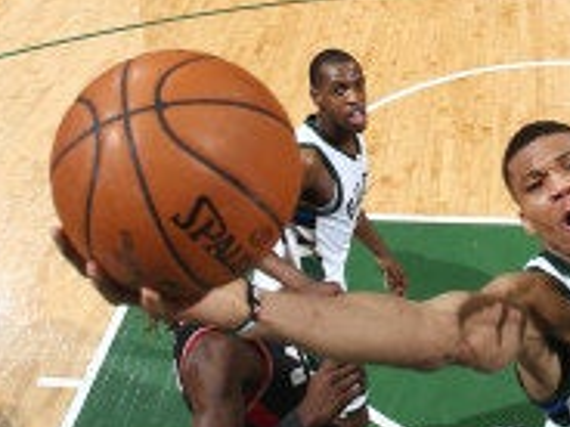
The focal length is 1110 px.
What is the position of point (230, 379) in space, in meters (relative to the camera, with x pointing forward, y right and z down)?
(2.97, -0.13, 0.43)

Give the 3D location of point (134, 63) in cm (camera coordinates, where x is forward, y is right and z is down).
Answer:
(258, -31, -32)

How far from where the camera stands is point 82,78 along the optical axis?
798 centimetres

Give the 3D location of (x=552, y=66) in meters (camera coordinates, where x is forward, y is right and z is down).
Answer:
(7.46, 1.81, -1.02)

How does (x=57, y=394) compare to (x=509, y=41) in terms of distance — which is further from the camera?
(x=509, y=41)

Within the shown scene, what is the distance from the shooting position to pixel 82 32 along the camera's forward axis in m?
8.65

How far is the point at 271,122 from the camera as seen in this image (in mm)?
2512

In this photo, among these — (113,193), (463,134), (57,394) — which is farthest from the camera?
(463,134)

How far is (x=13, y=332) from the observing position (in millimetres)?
5660

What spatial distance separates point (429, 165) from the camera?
6.53 meters

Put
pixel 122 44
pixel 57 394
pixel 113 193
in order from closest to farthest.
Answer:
pixel 113 193
pixel 57 394
pixel 122 44

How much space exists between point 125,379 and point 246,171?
299 cm

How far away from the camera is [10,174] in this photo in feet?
23.0

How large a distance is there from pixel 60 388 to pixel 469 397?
1.81m

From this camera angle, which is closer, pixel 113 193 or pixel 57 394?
pixel 113 193

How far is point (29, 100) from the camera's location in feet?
25.7

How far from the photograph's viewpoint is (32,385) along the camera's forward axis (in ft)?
17.3

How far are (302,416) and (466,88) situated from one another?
188 inches

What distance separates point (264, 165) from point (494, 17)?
20.3ft

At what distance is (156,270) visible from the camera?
7.52 ft

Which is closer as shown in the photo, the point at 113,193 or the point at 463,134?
the point at 113,193

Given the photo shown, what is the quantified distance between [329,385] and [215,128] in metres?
0.82

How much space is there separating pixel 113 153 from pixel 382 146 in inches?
176
